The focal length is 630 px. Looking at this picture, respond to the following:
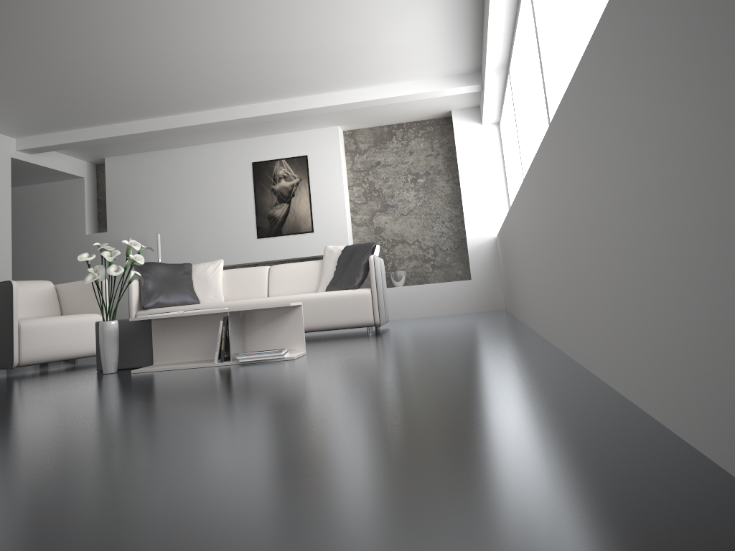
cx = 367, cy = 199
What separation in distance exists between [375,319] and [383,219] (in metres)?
2.89

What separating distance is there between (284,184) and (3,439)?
6336 millimetres

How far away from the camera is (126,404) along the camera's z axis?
2.34 metres

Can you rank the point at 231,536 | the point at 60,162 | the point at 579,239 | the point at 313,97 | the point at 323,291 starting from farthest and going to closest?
the point at 60,162, the point at 313,97, the point at 323,291, the point at 579,239, the point at 231,536

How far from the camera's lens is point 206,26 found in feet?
16.2

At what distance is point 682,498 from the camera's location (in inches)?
34.0

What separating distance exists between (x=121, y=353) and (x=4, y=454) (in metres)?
2.48

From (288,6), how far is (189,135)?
362 cm

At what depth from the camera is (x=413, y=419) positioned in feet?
5.17

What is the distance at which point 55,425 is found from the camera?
2025 millimetres

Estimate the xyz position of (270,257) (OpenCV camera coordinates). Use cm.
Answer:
(-123, 74, 802)

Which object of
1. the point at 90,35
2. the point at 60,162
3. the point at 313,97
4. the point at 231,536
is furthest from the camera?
the point at 60,162

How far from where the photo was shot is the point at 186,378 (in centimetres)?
309

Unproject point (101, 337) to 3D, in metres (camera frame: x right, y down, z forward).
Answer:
(-1.60, 0.83, 3.81)

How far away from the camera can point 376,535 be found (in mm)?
836

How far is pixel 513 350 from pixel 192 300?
375cm

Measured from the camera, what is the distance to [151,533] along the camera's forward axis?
3.04ft

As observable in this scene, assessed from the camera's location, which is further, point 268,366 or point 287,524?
point 268,366

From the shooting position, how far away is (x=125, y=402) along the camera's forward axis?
94.6 inches

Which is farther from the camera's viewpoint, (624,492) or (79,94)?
(79,94)

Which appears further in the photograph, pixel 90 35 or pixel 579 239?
pixel 90 35

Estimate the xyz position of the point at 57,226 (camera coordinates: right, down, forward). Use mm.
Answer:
(-4202, 362, 8574)

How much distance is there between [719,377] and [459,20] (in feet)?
15.3
